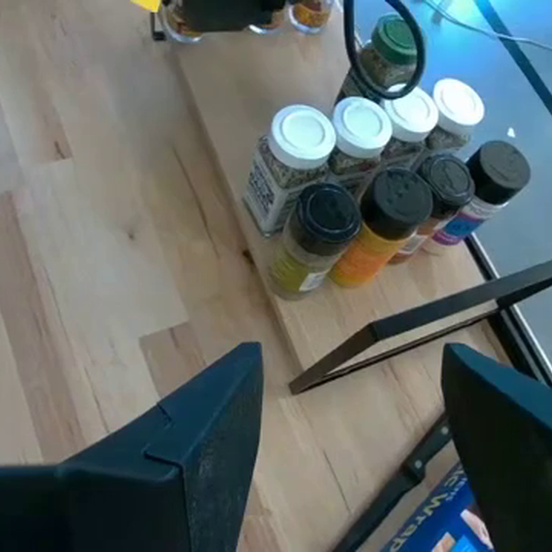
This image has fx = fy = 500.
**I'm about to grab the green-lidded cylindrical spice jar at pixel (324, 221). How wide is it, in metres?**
0.041 metres

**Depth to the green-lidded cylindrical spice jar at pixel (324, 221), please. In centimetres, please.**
31.2 centimetres

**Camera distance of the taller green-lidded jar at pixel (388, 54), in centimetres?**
39.7 centimetres

